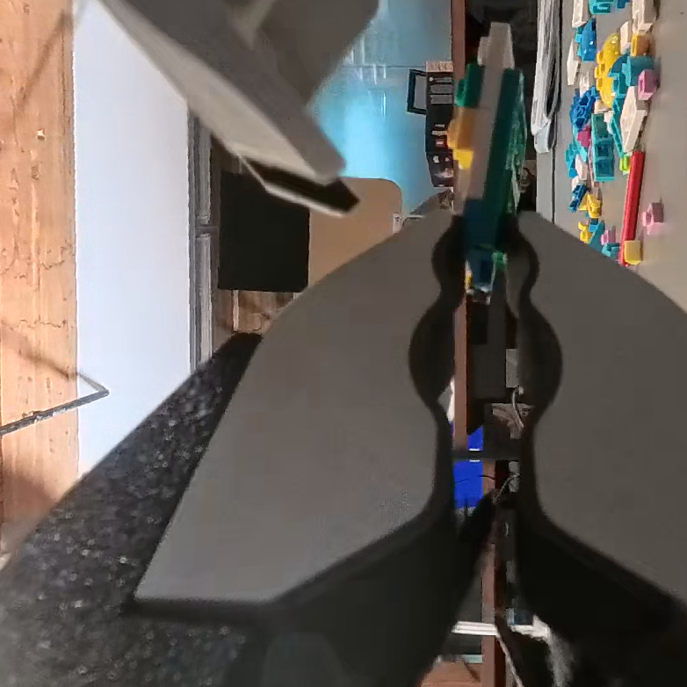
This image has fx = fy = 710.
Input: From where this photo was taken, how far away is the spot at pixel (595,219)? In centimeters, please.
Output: ~33 cm
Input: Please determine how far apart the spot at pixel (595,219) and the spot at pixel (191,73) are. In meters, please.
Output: ~0.25 m
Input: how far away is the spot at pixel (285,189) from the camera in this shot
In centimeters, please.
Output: ~17 cm
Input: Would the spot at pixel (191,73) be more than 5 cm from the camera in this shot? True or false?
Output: true
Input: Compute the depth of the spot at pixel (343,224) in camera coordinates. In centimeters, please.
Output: ~184 cm
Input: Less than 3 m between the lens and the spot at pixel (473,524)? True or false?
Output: true
